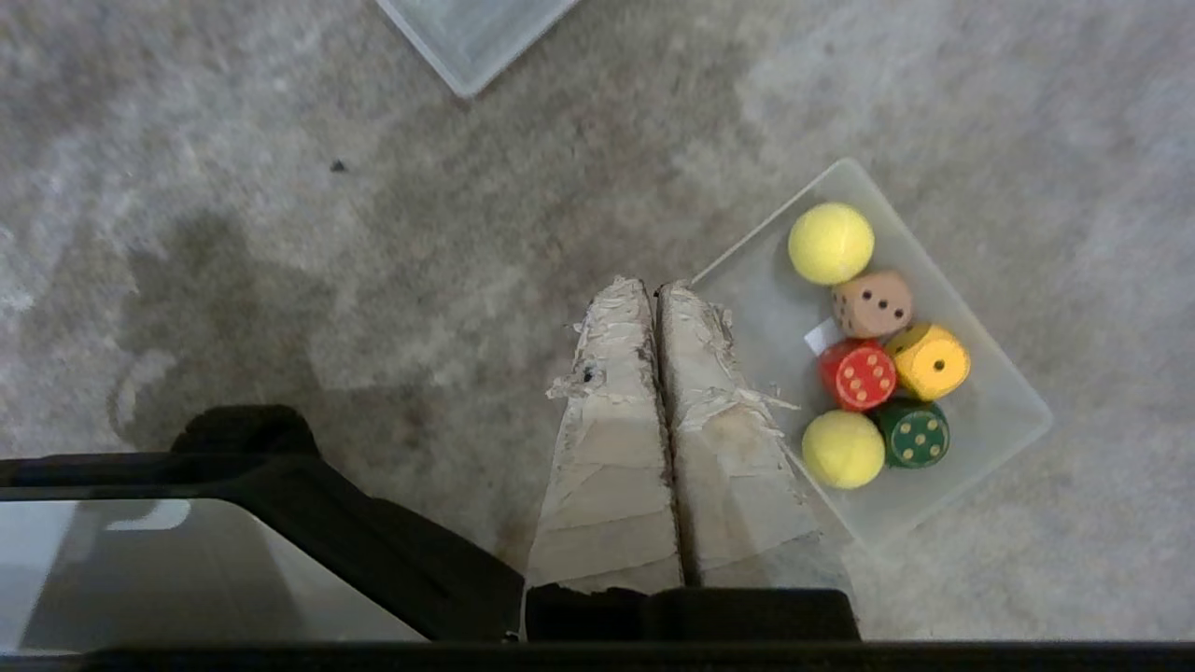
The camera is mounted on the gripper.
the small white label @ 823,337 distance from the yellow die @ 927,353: 8.6 cm
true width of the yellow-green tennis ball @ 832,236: 6.3 cm
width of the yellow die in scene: 5.4 cm
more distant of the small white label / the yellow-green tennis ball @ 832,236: the small white label
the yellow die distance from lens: 47.6 cm
